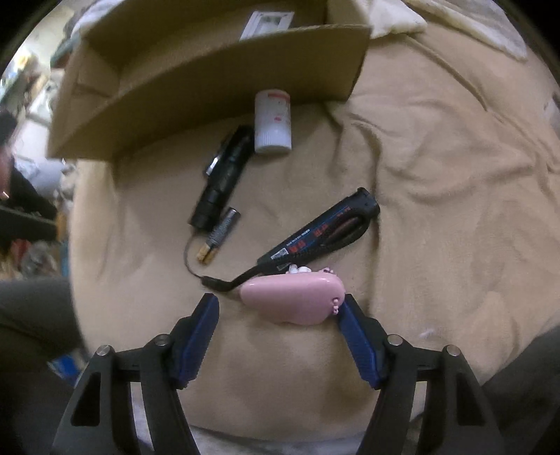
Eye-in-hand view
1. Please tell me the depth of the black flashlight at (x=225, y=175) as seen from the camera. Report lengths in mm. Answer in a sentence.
The black flashlight at (x=225, y=175) is at a depth of 148 mm.
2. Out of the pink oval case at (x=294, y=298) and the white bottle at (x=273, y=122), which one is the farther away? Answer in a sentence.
Of the pink oval case at (x=294, y=298) and the white bottle at (x=273, y=122), the more distant from the viewpoint is the white bottle.
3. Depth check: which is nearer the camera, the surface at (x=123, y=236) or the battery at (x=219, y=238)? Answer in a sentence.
Of the surface at (x=123, y=236) and the battery at (x=219, y=238), the shallower in depth is the battery at (x=219, y=238).
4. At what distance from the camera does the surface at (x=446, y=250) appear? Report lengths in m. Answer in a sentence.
The surface at (x=446, y=250) lies at roughly 0.106 m from the camera.
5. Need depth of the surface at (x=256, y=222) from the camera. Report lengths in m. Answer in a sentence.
From where the picture was taken, the surface at (x=256, y=222) is about 0.144 m away.
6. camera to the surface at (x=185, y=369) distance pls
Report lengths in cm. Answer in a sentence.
The z-distance from the camera to the surface at (x=185, y=369) is 6.4 cm.
